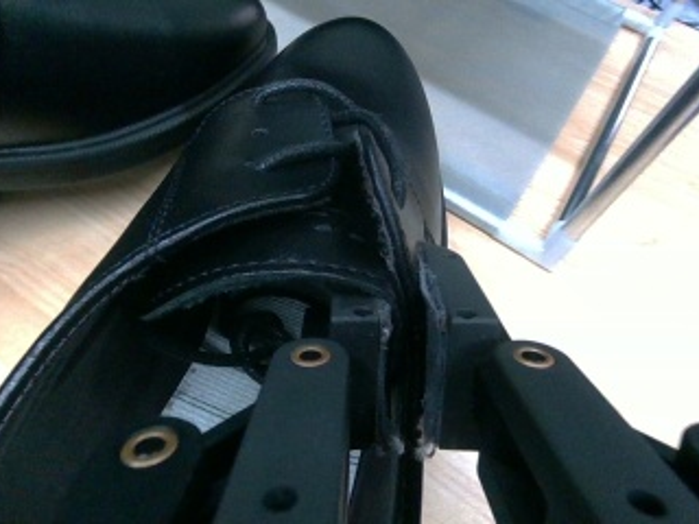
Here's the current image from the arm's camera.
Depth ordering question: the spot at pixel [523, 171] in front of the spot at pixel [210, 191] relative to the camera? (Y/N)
N.
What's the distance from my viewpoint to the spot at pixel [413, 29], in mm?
323mm.
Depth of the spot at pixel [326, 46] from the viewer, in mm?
197mm.
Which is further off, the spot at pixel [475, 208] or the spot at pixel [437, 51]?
The spot at pixel [437, 51].
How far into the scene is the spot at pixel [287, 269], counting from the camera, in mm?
93mm.
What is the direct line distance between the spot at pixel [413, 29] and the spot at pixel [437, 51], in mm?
26mm.
